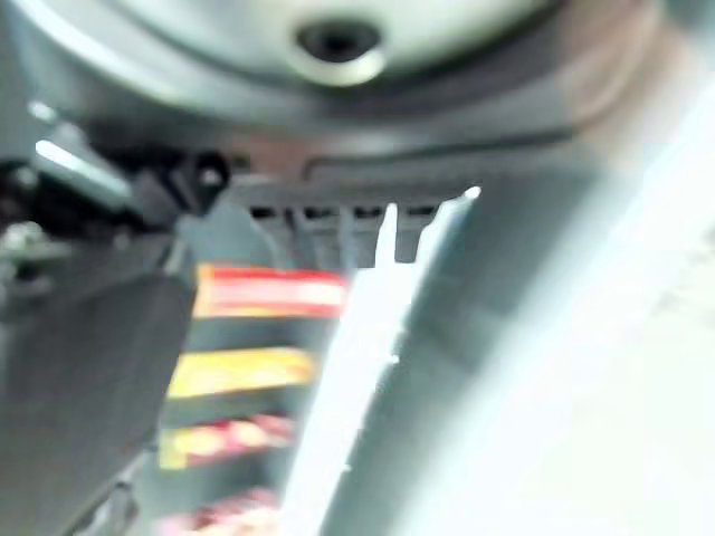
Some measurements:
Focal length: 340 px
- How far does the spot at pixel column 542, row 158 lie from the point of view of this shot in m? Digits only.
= 0.06
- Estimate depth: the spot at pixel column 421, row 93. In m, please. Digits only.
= 0.05
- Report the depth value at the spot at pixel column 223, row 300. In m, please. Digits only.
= 0.42
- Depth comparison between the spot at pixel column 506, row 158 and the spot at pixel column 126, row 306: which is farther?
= spot at pixel column 126, row 306
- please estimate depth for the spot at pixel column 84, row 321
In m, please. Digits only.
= 0.12
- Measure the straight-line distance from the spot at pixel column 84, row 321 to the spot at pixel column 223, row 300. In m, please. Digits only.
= 0.32
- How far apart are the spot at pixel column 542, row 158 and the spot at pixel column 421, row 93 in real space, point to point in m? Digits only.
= 0.03
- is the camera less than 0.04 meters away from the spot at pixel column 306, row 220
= No.
